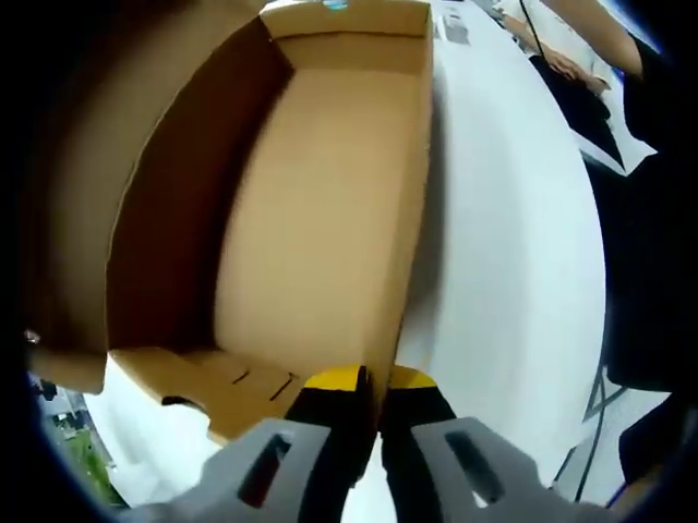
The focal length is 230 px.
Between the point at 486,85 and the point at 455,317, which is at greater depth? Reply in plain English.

The point at 486,85, it's more distant.

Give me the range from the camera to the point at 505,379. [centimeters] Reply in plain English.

Approximately 13.8 cm.

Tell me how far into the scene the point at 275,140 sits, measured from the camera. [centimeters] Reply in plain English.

Somewhere near 17.6 cm.

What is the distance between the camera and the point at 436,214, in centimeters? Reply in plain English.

15.6 cm from the camera.

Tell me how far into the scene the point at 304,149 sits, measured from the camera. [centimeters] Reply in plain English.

It's about 17.3 cm away.

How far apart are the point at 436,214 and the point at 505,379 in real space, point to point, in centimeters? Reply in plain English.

Straight line: 14.0 cm.

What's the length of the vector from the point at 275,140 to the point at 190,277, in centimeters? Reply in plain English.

Straight line: 14.1 cm.

